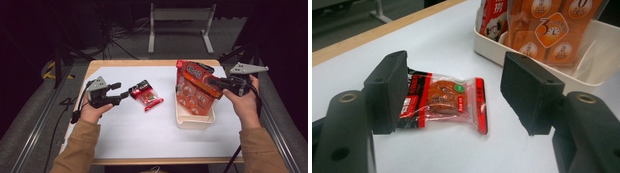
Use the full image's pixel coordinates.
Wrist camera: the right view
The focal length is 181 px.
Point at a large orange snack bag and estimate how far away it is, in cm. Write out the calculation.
Position in the image: (554, 19)
Endpoints: (507, 12), (590, 20)
Span in the image = sqrt((590 - 507)**2 + (20 - 12)**2) = 83 px
Actual span ~ 13.8 cm
Depth = focal length * actual span / span in the image = 181 * 13.8 / 83 = 30.1 cm
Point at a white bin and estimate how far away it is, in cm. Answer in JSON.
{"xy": [596, 60], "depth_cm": 34.0}
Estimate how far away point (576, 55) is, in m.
0.333
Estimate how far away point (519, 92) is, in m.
0.090
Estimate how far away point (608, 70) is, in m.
0.282
